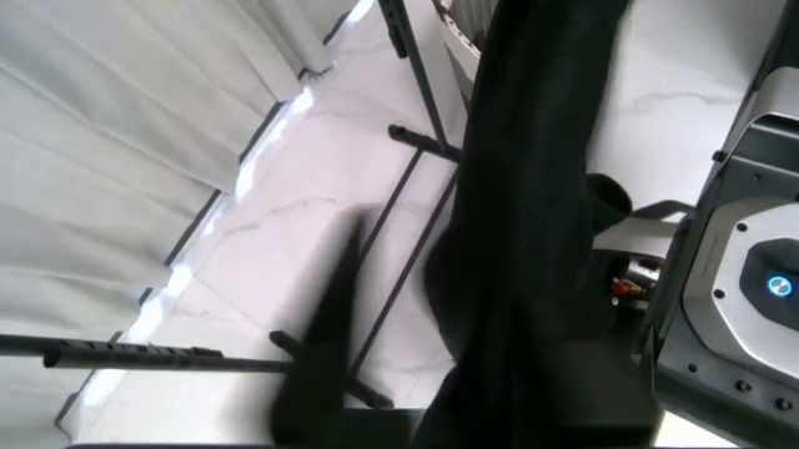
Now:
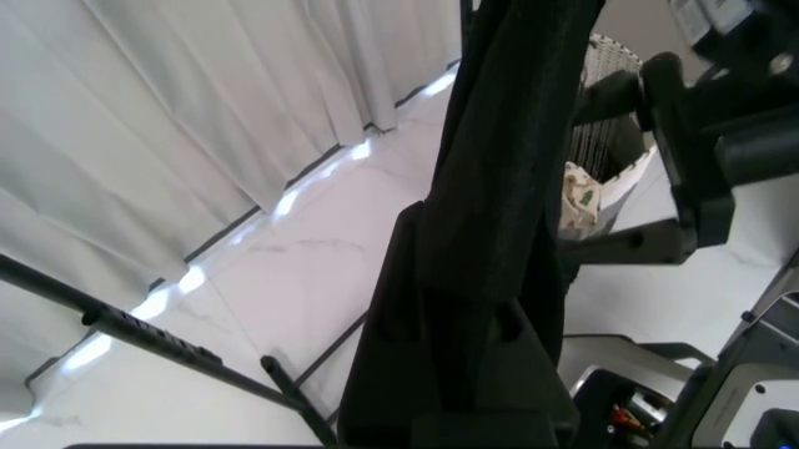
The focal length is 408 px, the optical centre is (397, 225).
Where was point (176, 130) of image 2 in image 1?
[99, 136]
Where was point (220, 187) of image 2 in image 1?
[171, 182]
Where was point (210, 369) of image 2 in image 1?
[211, 365]
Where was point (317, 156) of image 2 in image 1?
[261, 120]
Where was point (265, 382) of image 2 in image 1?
[276, 357]
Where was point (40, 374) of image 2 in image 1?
[67, 412]
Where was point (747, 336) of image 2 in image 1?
[721, 176]
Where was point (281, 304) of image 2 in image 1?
[273, 279]
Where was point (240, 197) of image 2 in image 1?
[195, 186]
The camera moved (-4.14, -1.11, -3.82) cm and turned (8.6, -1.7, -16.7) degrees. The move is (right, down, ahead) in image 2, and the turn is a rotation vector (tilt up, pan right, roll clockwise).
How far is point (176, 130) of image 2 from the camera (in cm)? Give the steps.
Same point in image 1: (99, 136)
Lens distortion: small
With the camera's turn undone = (99, 136) rotated by (-8.6, 1.7, 16.7) degrees = (154, 124)
Shift in x = 154 - 176 = -22 px
Pixels from centre = 154 - 397 = -243 px
Depth = (focal length × move right - pixels from centre × move ahead) / shift = (408 × (-4.14) - (-243) × (-3.82)) / (-22) = (-1689.12 - 928.26) / (-22) = -2617.38 / (-22) = 119.0 cm
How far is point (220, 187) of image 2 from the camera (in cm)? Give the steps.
Same point in image 1: (171, 182)
Lens distortion: small
With the camera's turn undone = (171, 182) rotated by (-8.6, 1.7, 16.7) degrees = (202, 183)
Shift in x = 202 - 220 = -18 px
Pixels from centre = 202 - 397 = -195 px
Depth = (focal length × move right - pixels from centre × move ahead) / shift = (408 × (-4.14) - (-195) × (-3.82)) / (-18) = (-1689.12 - 744.9) / (-18) = -2434.02 / (-18) = 135.2 cm
